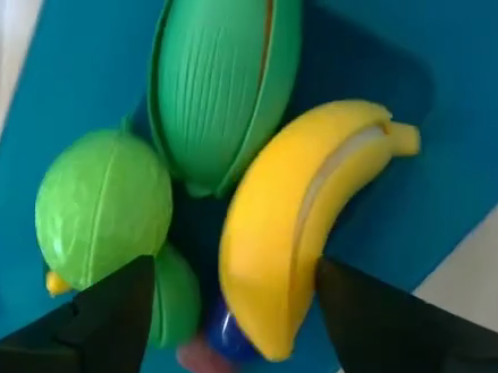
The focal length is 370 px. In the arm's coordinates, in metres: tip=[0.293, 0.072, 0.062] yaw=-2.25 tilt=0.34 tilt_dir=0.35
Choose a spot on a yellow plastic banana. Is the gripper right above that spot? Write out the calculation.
Yellow plastic banana: at (292, 227)
Going straight down, the gripper lands at: (236, 271)
Gap right in the picture ≈ 0.016 m
Gap up in the picture ≈ 0.014 m
Picture right, in the arm's axes = (cos(yaw), sin(yaw)) = (cos(-2.25), sin(-2.25)) = (-0.628, -0.778)
Picture up, in the arm's axes = (-sin(yaw), cos(yaw)) = (0.778, -0.628)
Move = gap right × picture right + gap up × picture up = 0.016 × (-0.628, -0.778) + 0.014 × (0.778, -0.628) = (0.001, -0.021) m
New position = tip + move = (0.293, 0.072) + (0.001, -0.021) = (0.294, 0.051) m
Length of the move = √(0.001² + (-0.021)²) = 0.021 m
Lined up (within 0.02 m)? 0.021 ≥ 0.02, so no
